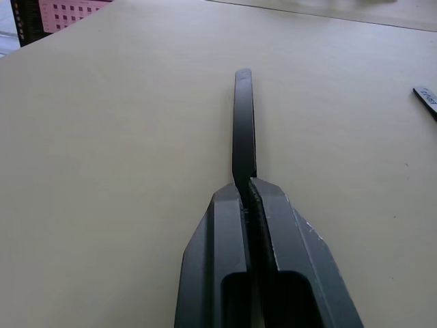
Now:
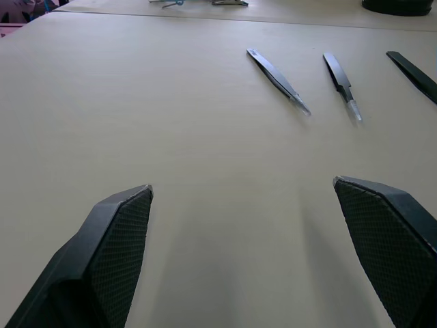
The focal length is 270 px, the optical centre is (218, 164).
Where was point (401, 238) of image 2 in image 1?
on the gripper
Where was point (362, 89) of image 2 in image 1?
out of view
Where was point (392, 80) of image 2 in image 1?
out of view
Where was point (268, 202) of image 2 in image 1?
out of view
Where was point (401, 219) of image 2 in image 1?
on the gripper
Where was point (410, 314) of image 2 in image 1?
on the gripper
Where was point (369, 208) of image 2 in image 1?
on the gripper
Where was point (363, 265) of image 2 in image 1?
on the gripper
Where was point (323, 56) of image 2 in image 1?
out of view
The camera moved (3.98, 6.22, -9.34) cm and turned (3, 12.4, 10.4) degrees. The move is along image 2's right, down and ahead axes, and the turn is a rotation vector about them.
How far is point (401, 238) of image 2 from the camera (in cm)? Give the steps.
Match in image 1: it moves with the camera, so can't triangulate
Depth ≈ 6.5 cm
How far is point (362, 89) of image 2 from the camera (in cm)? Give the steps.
Match in image 1: out of view, so can't triangulate
Depth ≈ 22.5 cm
